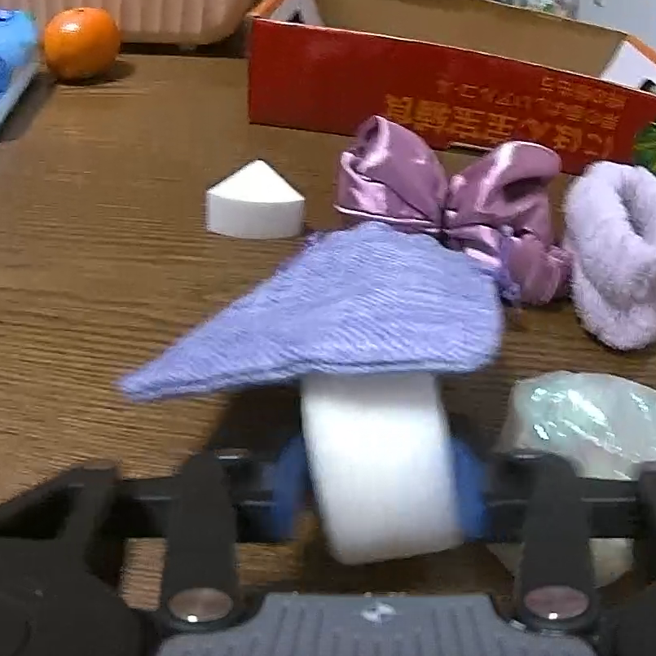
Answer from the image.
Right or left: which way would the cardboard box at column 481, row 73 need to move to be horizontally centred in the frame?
left

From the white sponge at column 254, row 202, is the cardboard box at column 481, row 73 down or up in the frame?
up

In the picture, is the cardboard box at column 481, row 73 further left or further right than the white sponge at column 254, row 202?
right

